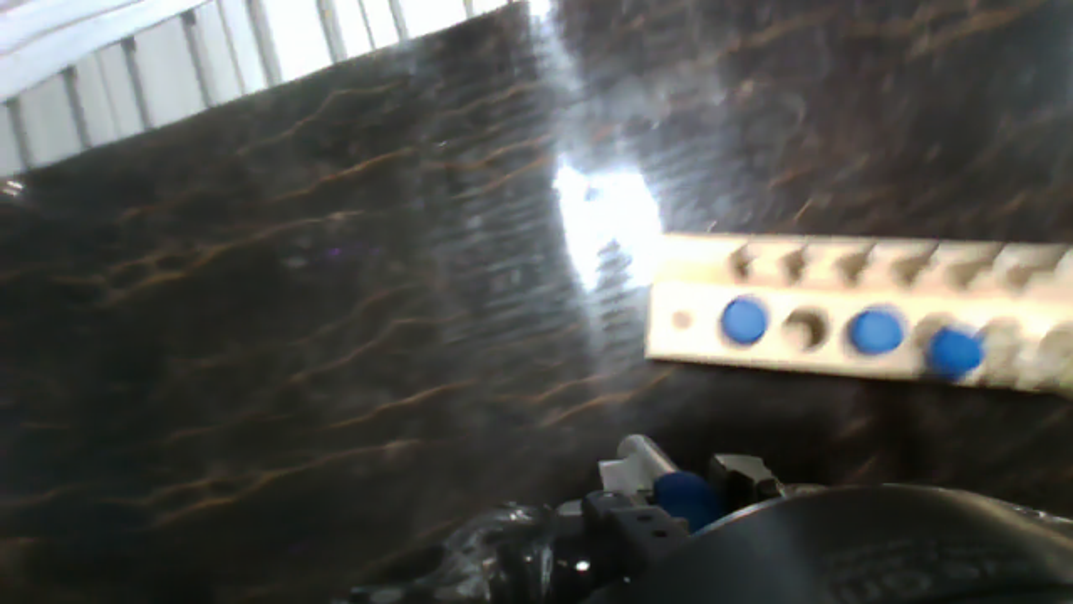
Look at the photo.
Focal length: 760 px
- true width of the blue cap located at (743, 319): 0.8 inches
